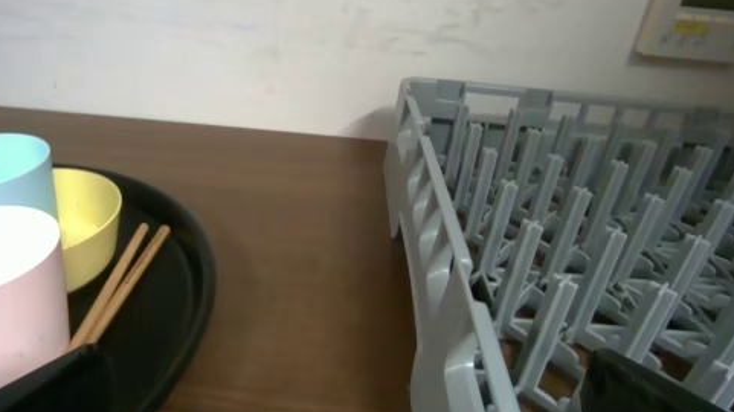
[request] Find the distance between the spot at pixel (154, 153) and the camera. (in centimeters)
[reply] 53.1 centimeters.
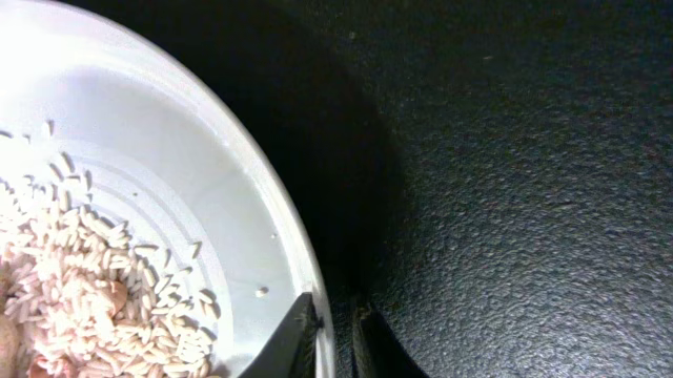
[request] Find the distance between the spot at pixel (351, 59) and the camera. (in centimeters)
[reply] 9.6 centimeters.
